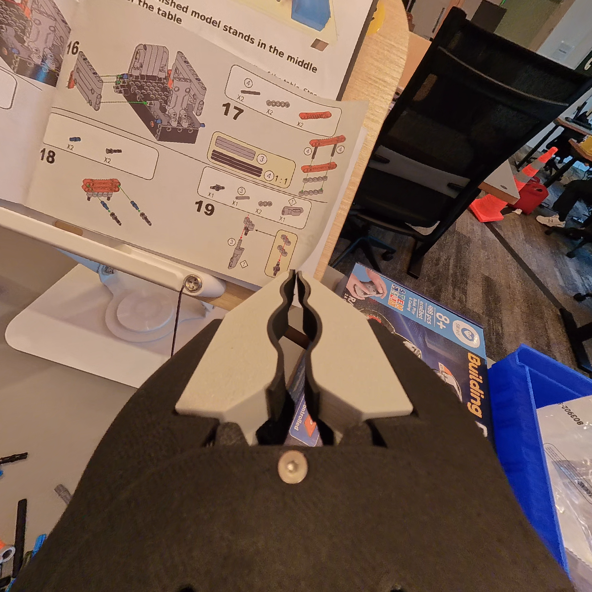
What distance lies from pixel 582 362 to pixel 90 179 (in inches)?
97.82

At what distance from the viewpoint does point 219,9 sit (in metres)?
0.150

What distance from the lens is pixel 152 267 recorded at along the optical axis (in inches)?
5.94

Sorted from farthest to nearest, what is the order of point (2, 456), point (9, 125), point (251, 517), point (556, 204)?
1. point (556, 204)
2. point (2, 456)
3. point (9, 125)
4. point (251, 517)

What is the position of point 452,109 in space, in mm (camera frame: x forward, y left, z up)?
(768, -483, 575)

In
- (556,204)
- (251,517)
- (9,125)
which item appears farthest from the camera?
(556,204)

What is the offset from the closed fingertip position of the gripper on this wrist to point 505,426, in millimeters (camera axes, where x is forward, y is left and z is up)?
(131, -239, -164)

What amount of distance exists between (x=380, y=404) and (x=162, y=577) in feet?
0.172

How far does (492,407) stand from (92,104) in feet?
1.569

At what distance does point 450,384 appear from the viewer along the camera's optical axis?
0.307 m

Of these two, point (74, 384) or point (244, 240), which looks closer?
point (244, 240)

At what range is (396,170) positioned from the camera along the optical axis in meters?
1.007

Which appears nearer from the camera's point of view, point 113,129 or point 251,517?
point 251,517

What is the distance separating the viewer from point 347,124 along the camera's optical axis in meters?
0.161

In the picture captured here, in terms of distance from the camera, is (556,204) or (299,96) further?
(556,204)

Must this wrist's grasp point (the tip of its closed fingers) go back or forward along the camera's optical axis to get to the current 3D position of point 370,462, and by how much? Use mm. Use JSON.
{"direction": "back", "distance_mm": 102}

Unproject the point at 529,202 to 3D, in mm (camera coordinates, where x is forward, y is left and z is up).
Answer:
(2964, -2791, 1117)

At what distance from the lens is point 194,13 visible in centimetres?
14.9

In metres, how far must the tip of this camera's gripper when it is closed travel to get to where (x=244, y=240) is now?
0.042

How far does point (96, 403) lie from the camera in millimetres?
250

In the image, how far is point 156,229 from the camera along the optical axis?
157 millimetres

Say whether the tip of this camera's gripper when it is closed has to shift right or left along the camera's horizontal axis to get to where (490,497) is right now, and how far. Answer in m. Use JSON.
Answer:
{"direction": "right", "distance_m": 0.038}

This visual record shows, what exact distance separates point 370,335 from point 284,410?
220 millimetres

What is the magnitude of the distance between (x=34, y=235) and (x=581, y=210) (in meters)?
5.519

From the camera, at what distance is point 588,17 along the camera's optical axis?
459.5cm

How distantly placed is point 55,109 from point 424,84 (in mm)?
929

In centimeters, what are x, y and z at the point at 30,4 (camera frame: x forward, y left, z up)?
(13.5, 14.4, 15.9)
